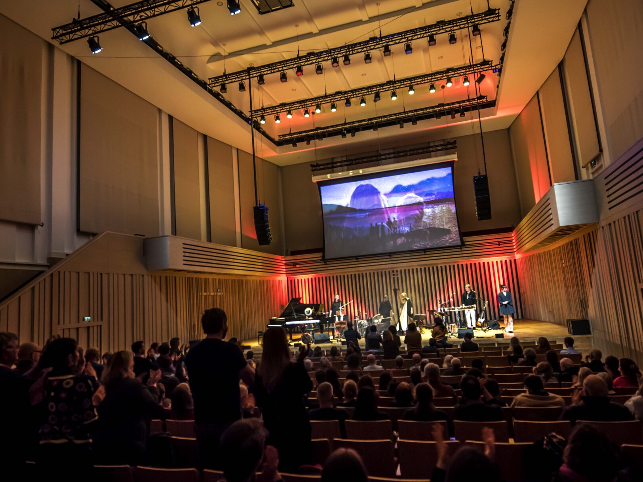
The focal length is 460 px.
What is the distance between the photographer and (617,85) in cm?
774

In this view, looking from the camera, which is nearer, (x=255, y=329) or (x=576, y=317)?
(x=576, y=317)

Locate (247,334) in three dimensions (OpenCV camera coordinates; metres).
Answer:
(-2.47, 3.10, 15.46)

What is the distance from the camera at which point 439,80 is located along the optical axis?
1340 centimetres

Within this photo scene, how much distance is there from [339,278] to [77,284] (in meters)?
9.69

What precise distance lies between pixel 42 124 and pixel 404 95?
1057 centimetres

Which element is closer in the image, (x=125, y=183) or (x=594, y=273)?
(x=594, y=273)

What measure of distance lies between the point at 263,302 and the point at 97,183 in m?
7.70

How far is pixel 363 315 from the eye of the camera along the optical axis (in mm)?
16877

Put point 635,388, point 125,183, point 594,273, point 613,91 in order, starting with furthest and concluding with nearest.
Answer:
1. point 125,183
2. point 594,273
3. point 613,91
4. point 635,388

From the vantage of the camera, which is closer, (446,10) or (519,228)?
(446,10)

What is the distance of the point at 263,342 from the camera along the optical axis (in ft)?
8.96

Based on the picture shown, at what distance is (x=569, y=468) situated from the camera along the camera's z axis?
81.3 inches

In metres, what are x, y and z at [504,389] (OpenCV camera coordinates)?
(2.00, 1.64, 5.09)

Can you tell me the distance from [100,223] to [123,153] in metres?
1.96

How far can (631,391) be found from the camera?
14.7 ft

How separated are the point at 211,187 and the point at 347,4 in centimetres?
702

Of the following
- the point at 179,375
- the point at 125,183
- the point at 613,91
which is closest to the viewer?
the point at 179,375

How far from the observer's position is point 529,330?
1199 centimetres

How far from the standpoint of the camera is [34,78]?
9.09 meters

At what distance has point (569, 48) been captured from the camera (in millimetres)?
10105

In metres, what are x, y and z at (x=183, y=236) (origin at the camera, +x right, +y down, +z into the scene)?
(-3.92, -0.14, 13.20)

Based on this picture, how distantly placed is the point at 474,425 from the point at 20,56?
10.0 metres
